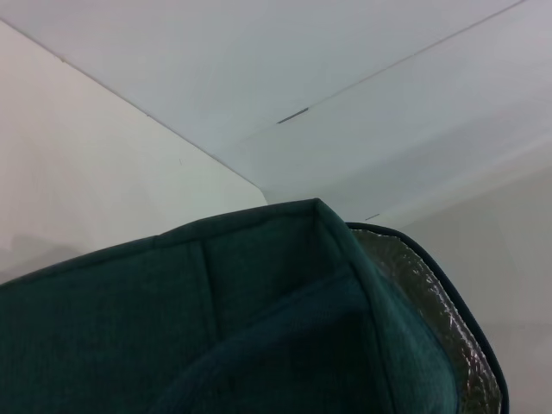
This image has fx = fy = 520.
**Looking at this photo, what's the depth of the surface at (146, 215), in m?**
0.468

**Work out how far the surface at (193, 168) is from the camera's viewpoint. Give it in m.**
0.631

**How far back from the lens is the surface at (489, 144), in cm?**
101.6

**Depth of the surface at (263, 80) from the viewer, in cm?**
56.0

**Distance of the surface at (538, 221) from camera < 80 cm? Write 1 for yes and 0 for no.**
0

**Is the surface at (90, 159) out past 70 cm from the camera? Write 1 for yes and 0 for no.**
0

